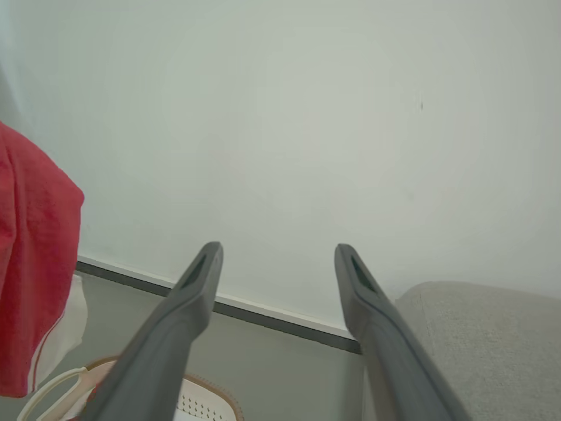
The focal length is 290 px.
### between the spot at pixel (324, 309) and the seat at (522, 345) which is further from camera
spot at pixel (324, 309)

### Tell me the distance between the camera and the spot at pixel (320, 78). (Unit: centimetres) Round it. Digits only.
55

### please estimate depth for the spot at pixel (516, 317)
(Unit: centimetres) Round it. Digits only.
35

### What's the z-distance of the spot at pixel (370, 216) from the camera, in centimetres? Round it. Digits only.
60

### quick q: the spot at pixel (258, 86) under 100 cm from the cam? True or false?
True.

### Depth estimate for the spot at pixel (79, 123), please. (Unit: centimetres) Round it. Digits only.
75

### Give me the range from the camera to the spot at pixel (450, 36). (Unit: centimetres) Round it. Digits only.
47

